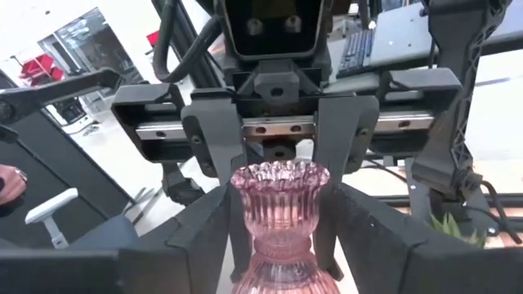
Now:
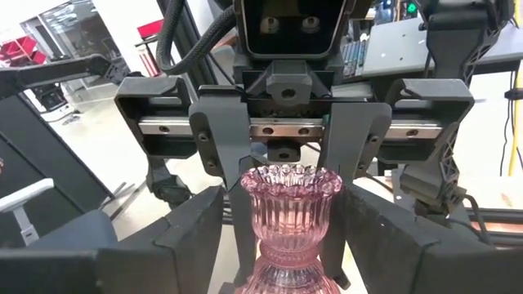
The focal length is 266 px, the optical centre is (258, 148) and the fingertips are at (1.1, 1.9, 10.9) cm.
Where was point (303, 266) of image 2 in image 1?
[296, 260]
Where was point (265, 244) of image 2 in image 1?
[258, 240]
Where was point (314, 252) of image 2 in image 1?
[305, 246]
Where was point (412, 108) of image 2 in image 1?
[403, 99]
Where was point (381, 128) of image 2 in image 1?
[369, 121]
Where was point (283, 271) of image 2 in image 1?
[276, 266]
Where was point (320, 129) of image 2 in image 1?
[312, 125]
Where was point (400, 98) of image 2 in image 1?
[389, 90]
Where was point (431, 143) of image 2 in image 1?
[423, 133]
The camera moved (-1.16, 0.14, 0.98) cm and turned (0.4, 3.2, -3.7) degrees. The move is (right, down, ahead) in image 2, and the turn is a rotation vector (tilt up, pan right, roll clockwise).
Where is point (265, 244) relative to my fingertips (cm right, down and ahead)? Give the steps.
Same point in image 1: (258, 240)
Lens distortion: small
Without the rotation = (258, 240) rotated by (-0.4, -3.2, 3.7) degrees = (237, 242)
Shift in x = 237 − 265 = -28 px
Pixels from centre = 237 − 258 = -21 px
Depth = (focal length × move right − pixels from centre × move ahead) / shift = (266 × (-1.16) − (-21) × 0.98) / (-28) = (-308.56 − (-20.58)) / (-28) = -287.98 / (-28) = 10.3 cm
Right of the camera = (x − centre x) × depth / focal length = (265 − 258) × 10.3 / 266 = 0.3 cm
Down from the camera = (y − centre y) × depth / focal length = (244 − 148) × 10.3 / 266 = 3.7 cm
From the fingertips = (right, down, depth) − fingertips = (0.3, 3.7, 10.3) − (1.1, 1.9, 10.9) = (-0.8, 1.8, -0.6) cm
If I closed now, would that point be between the fingertips? maybe
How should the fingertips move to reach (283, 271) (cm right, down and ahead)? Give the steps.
Same point in image 1: (276, 266)
Lens distortion: small
Without the rotation = (276, 266) rotated by (-0.4, -3.2, 3.7) degrees = (253, 268)
Shift in x = 253 − 283 = -30 px
Pixels from centre = 253 − 258 = -5 px
Depth = (focal length × move right − pixels from centre × move ahead) / shift = (266 × (-1.16) − (-5) × 0.98) / (-30) = (-308.56 − (-4.9)) / (-30) = -303.66 / (-30) = 10.1 cm
Right of the camera = (x − centre x) × depth / focal length = (283 − 258) × 10.1 / 266 = 0.9 cm
Down from the camera = (y − centre y) × depth / focal length = (271 − 148) × 10.1 / 266 = 4.7 cm
From the fingertips = (right, down, depth) − fingertips = (0.9, 4.7, 10.1) − (1.1, 1.9, 10.9) = (-0.2, 2.8, -0.8) cm
If I closed now, would that point be between the fingertips? no
